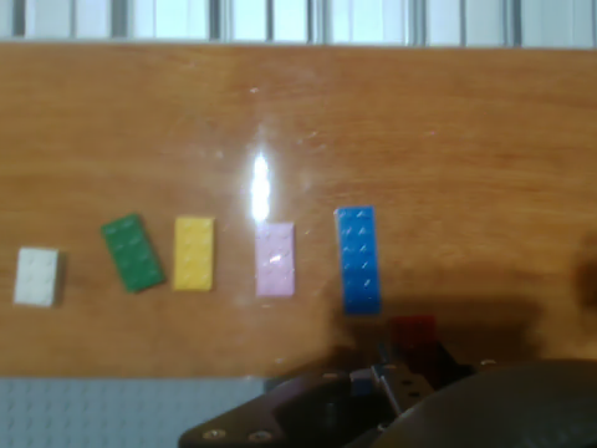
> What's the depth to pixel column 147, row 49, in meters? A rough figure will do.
0.26
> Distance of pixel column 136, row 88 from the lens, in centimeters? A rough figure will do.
26
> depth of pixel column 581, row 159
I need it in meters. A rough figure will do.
0.26
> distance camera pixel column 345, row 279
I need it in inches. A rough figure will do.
10
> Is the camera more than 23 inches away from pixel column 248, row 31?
No.
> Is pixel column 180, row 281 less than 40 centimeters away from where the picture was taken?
Yes.
